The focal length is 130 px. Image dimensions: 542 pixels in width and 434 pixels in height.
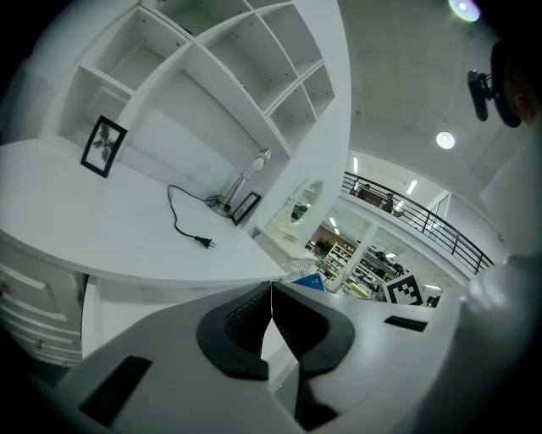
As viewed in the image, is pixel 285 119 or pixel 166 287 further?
pixel 285 119

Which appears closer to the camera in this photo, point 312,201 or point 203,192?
point 203,192

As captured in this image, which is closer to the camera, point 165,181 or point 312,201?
point 165,181

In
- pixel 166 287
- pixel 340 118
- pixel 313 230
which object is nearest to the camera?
pixel 166 287

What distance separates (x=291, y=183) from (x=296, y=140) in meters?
0.513

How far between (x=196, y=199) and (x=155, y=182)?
0.225 m

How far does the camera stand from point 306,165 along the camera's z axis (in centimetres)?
120.3

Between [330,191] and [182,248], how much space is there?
210.5 cm

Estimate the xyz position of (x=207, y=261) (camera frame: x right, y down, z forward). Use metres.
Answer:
(-0.150, 0.104, 0.284)

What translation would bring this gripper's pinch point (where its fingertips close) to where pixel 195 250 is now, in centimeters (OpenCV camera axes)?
(-19.4, 2.6, 17.7)

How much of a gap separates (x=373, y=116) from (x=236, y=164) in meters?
5.512

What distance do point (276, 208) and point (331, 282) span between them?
333.4 centimetres

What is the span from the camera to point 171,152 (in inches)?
19.22

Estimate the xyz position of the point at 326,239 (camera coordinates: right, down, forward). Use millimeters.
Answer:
(2268, 838, 4871)

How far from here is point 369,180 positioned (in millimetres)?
3700

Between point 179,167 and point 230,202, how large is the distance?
0.334 m

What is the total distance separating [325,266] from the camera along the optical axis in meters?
4.298

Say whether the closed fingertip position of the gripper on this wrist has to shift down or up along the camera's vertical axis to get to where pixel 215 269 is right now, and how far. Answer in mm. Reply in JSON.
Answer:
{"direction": "down", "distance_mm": 67}

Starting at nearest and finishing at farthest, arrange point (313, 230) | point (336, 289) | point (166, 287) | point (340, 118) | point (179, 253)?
point (166, 287) → point (179, 253) → point (340, 118) → point (313, 230) → point (336, 289)

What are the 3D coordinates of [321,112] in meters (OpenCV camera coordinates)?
(0.339, -0.704, 0.669)

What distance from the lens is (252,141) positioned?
2.449 feet

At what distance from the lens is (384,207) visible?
3279 mm

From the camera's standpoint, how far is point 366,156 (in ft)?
13.233

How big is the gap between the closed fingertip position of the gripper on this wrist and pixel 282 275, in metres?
0.423

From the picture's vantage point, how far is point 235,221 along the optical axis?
2.204ft

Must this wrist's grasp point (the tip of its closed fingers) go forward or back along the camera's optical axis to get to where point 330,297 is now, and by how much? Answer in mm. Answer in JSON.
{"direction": "back", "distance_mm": 37}

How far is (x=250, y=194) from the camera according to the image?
76.8cm
